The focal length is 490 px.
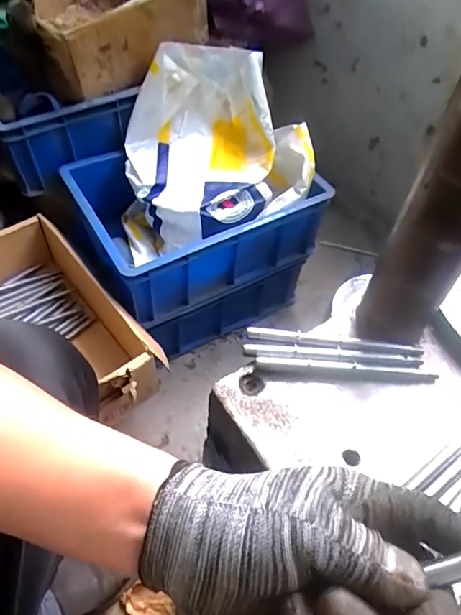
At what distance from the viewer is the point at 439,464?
389 millimetres

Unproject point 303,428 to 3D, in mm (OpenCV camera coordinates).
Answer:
(62, 103, 416)

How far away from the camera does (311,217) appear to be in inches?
33.32

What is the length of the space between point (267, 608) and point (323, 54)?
3.804ft

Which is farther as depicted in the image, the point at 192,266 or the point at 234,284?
the point at 234,284

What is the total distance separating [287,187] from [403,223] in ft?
1.56

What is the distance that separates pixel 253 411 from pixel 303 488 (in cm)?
18.0

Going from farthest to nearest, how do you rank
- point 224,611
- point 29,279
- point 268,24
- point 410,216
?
point 268,24
point 29,279
point 410,216
point 224,611

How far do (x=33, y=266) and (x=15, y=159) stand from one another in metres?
0.19

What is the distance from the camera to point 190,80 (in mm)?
826

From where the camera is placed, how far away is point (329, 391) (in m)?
0.43

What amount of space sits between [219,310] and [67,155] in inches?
15.43

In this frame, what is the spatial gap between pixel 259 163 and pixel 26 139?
39.2 centimetres

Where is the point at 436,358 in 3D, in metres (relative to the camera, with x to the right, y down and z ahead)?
(0.192, 0.048, 0.455)

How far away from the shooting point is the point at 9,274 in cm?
85.6

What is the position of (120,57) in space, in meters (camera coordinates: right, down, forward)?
(-0.182, -0.413, 0.801)

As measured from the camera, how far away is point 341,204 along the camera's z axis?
138.4 centimetres

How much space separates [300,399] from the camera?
429 millimetres

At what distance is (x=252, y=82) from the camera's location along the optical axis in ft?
2.70

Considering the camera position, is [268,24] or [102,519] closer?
[102,519]

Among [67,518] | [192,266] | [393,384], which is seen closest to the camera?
[67,518]

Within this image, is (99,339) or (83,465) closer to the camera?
(83,465)

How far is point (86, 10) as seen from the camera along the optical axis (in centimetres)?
94.1
